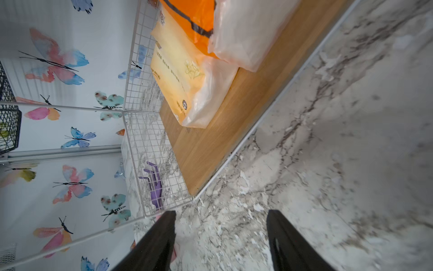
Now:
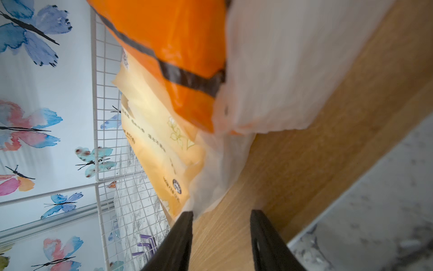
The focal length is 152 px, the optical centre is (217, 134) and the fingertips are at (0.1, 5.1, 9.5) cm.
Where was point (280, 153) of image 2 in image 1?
[243, 87]
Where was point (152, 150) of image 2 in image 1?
[171, 82]
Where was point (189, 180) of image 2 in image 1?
[191, 98]
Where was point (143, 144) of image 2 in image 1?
[165, 79]
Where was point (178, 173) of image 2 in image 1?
[186, 94]
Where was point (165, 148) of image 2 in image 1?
[180, 80]
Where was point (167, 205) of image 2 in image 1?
[177, 117]
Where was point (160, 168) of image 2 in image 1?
[174, 95]
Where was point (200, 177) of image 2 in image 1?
[198, 94]
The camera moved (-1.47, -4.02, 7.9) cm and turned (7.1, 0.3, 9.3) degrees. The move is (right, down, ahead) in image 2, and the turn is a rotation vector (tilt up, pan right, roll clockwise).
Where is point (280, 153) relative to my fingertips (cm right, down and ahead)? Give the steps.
Same point in image 1: (243, 87)
Lens distortion: small, but non-square pixels can throw off triangulation
Depth by eye: about 8.6 cm
Right of the camera = (x - centre x) * depth / focal length = (280 - 217) * 8.6 / 152 = 3.6 cm
Down from the camera = (y - centre y) * depth / focal length = (153 - 134) * 8.6 / 152 = 1.1 cm
Offset = (right, down, depth) - fingertips = (3.6, 1.1, 8.6) - (0.1, 5.1, 9.5) = (3.5, -4.0, -0.9) cm
If I closed now, would that point be between the fingertips? no
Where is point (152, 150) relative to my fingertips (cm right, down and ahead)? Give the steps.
Same point in image 1: (171, 82)
Lens distortion: small, but non-square pixels can throw off triangulation
Depth by eye: about 12.2 cm
Right of the camera = (x - centre x) * depth / focal length = (152 - 217) * 12.2 / 152 = -5.2 cm
Down from the camera = (y - centre y) * depth / focal length = (150 - 134) * 12.2 / 152 = 1.3 cm
Offset = (right, down, depth) - fingertips = (-5.2, 1.3, 12.2) - (0.1, 5.1, 9.5) = (-5.3, -3.8, 2.7) cm
If I closed now, would that point be between the fingertips? no
